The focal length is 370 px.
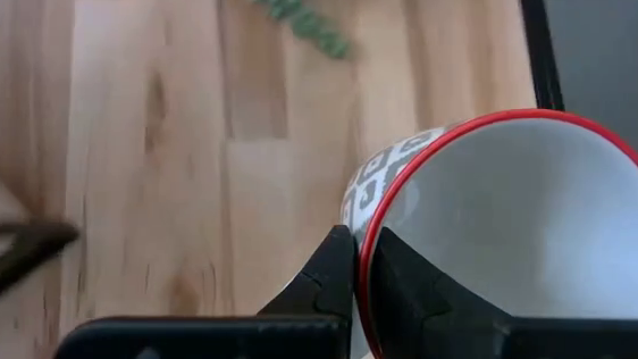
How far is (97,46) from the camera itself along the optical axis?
23.6cm

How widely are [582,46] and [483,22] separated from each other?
0.094 m

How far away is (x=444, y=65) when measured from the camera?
26.0 cm

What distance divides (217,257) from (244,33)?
147mm

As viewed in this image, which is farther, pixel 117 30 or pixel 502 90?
pixel 502 90

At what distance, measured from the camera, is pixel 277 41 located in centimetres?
24.9

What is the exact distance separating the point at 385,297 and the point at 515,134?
63 mm

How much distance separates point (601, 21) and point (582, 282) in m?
0.295

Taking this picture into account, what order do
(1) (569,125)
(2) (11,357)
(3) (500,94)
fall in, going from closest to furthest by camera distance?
(1) (569,125) < (2) (11,357) < (3) (500,94)

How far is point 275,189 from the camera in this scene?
0.232 meters

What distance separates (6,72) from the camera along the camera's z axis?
0.745 feet

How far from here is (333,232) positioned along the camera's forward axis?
103 millimetres

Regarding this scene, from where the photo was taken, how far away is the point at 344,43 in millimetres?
254

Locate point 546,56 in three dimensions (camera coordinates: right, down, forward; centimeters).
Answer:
(17.3, -9.3, 27.0)

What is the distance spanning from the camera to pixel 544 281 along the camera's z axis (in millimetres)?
115

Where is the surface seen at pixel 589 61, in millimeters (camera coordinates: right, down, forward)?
(220, -95, 287)

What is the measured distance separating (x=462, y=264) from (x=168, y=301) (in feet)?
0.550

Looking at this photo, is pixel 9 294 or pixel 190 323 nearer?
pixel 190 323

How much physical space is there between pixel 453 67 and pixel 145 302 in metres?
0.252

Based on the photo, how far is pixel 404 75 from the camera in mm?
255

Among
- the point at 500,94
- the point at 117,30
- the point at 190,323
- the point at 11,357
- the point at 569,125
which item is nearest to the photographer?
the point at 190,323

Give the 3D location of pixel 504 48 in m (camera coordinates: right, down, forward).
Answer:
(0.139, -0.098, 0.268)

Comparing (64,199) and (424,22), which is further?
(424,22)
